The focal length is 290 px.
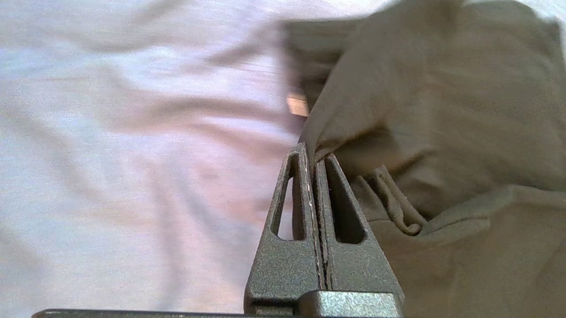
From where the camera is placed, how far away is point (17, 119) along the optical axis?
0.204 m

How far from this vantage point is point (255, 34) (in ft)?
0.793

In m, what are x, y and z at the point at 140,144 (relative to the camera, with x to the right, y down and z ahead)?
(-0.108, -0.014, 0.216)

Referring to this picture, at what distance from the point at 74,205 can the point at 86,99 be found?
0.259ft

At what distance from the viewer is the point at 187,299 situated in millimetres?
211

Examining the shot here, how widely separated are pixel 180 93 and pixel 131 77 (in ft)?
0.126

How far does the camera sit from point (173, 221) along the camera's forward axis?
215mm

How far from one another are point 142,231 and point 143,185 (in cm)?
3.4

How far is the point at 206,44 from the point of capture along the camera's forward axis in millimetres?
234

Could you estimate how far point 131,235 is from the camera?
20.9 centimetres

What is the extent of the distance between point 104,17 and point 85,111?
7.6 centimetres

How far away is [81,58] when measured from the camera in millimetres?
216

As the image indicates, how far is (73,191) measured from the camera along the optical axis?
205mm

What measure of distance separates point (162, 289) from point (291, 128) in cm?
15.7

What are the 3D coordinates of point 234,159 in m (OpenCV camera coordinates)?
(-0.039, -0.003, 0.226)

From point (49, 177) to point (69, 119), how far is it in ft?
0.142

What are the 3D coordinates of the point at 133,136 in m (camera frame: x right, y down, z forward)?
(-0.113, -0.020, 0.216)

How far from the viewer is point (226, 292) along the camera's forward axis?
21.5 cm
